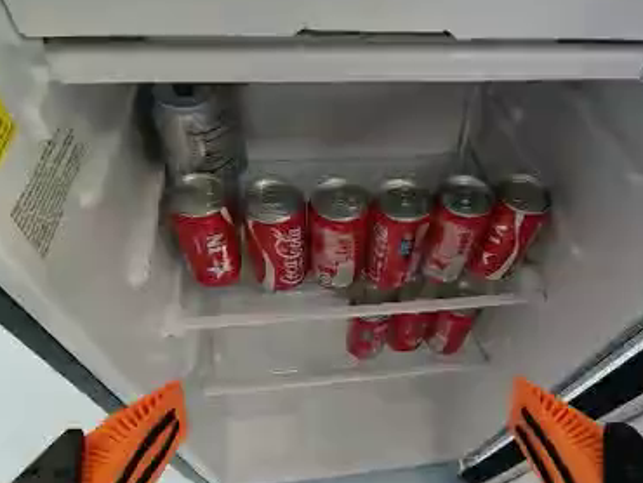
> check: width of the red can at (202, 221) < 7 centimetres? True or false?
true
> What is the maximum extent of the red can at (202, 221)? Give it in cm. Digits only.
10.7
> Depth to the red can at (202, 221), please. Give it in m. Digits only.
0.348
